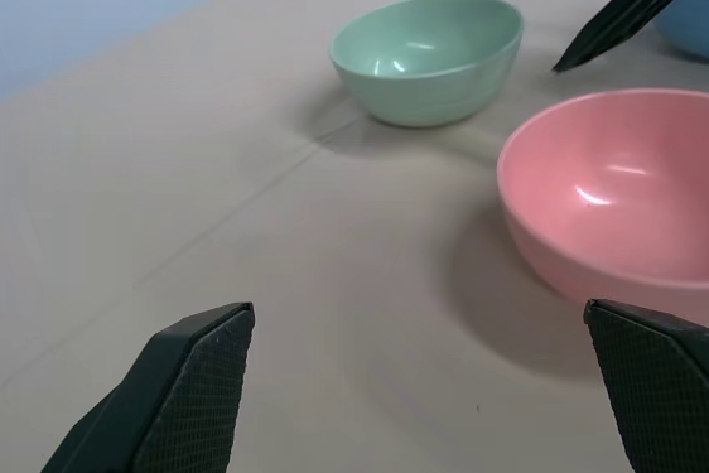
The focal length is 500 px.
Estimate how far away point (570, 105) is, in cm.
24.9
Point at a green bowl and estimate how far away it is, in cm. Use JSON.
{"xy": [427, 61], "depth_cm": 39.5}
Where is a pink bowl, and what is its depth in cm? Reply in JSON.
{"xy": [640, 193], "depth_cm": 25.8}
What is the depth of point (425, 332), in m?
0.230
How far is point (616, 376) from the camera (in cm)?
9.0
